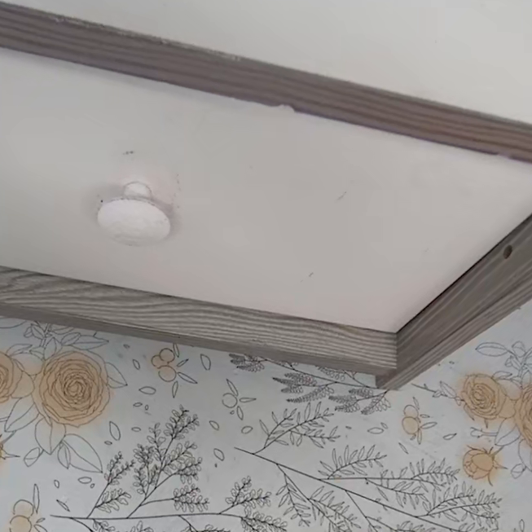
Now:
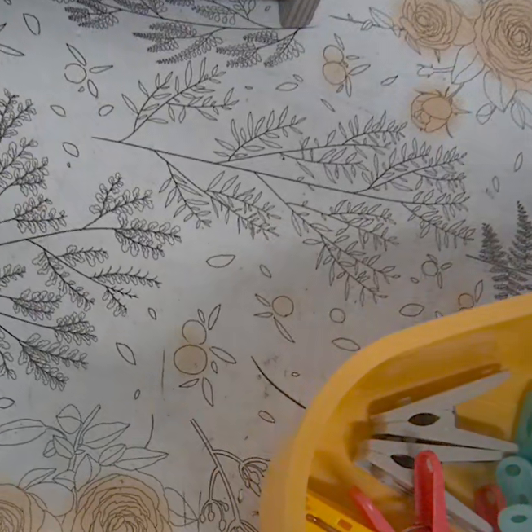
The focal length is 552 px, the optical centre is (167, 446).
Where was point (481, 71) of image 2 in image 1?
[517, 438]
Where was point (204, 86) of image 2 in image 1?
[317, 422]
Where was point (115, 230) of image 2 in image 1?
[241, 518]
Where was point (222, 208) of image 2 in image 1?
[319, 513]
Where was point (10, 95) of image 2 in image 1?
[183, 410]
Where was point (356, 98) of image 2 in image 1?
[424, 446]
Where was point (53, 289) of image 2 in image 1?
out of view
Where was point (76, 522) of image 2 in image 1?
out of view
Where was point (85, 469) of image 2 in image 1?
out of view
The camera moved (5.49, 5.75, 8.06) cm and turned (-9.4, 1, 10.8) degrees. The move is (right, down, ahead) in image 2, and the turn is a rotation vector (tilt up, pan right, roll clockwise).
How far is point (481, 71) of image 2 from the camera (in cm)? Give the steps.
In image 1: (517, 438)
Lens distortion: small, but non-square pixels can throw off triangulation
Estimated depth ≈ 23.9 cm
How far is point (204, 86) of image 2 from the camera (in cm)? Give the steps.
In image 1: (317, 422)
Lens distortion: small, but non-square pixels can throw off triangulation
Estimated depth ≈ 22.0 cm
